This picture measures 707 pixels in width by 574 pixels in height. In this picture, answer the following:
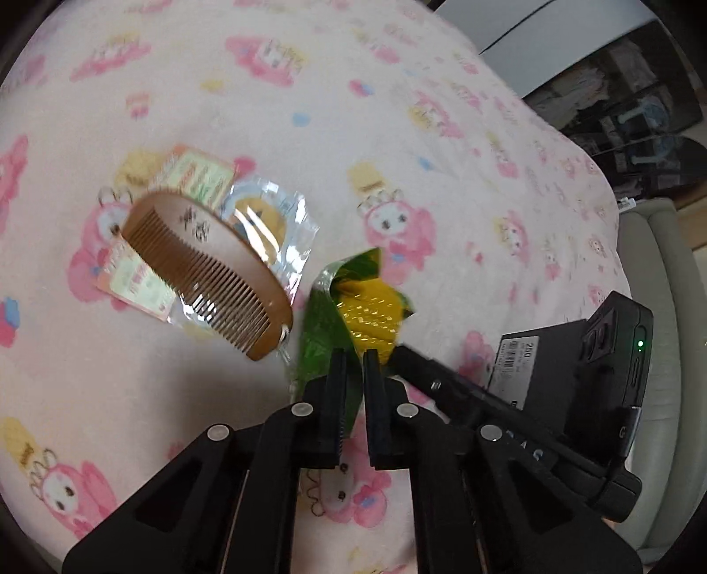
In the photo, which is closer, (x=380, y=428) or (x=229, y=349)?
(x=380, y=428)

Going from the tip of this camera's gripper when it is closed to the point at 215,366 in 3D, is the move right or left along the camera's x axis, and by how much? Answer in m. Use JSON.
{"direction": "left", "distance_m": 0.072}

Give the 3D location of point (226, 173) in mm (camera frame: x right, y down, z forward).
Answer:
(-80, -74, 151)

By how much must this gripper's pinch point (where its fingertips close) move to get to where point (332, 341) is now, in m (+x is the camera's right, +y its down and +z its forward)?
(-0.009, -0.009, -0.001)

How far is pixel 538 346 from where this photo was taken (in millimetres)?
217

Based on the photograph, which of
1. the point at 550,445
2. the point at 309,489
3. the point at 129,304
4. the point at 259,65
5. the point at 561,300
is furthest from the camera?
the point at 561,300

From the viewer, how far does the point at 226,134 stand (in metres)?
0.155

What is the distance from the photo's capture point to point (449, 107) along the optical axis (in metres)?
0.331

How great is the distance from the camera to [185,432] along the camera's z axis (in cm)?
11.0

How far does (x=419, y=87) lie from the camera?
308 mm

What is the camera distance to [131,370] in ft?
0.337

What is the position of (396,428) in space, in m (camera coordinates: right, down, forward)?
(0.013, 0.042, 0.072)

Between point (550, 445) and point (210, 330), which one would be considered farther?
point (210, 330)

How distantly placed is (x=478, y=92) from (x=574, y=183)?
0.519 metres

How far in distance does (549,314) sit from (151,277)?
0.465 meters

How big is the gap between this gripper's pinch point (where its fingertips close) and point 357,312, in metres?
0.026

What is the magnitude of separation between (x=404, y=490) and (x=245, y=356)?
155 mm

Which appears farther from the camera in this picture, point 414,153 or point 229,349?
point 414,153

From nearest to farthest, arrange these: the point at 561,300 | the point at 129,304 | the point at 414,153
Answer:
the point at 129,304 → the point at 414,153 → the point at 561,300

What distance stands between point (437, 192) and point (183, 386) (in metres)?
0.265

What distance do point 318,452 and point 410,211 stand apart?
205 millimetres

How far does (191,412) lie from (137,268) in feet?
0.272

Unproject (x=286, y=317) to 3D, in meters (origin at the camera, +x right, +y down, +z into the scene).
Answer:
(-0.037, 0.017, 0.152)

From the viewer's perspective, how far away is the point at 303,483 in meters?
0.134

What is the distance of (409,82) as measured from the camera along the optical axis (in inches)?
11.82

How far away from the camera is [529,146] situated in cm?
50.2

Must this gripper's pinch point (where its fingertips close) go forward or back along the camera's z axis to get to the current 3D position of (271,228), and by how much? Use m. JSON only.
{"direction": "forward", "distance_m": 0.030}
